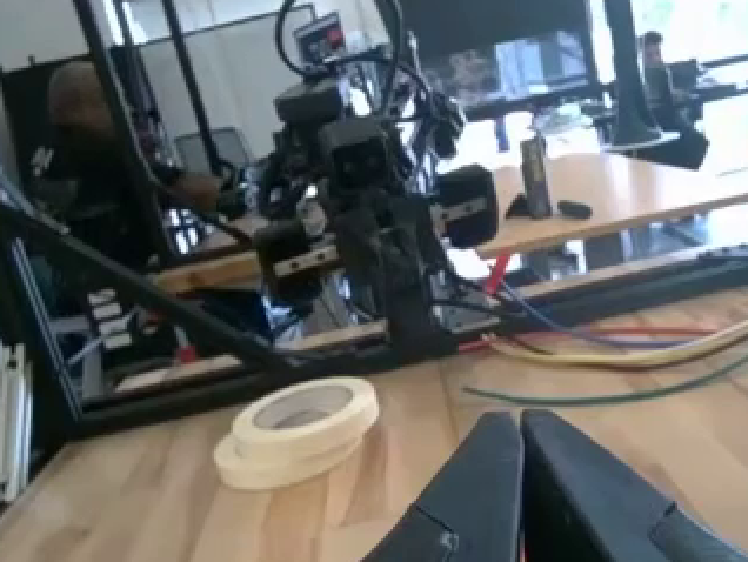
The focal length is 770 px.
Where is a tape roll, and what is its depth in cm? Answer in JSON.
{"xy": [297, 431], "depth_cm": 57.2}
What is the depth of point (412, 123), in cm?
81.4
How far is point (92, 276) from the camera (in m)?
0.718
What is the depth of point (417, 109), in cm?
82.0
